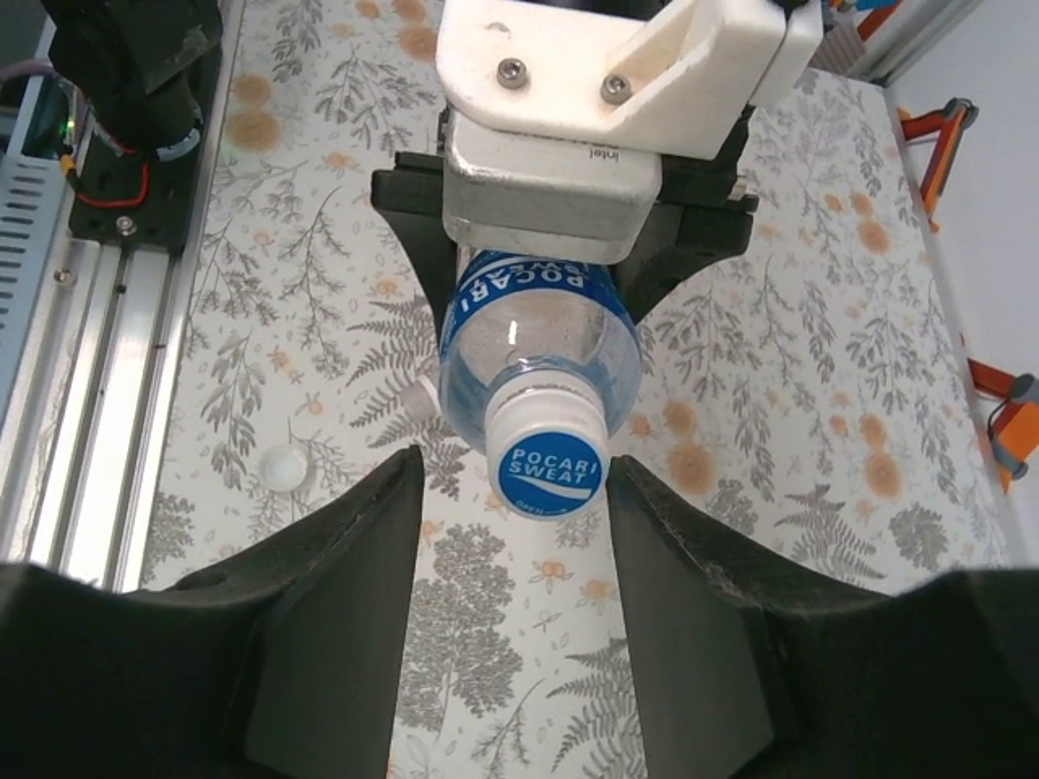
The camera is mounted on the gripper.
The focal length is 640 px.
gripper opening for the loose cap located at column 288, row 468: 32 millimeters
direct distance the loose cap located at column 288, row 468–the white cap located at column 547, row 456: 321 millimeters
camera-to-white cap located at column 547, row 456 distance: 145 millimeters
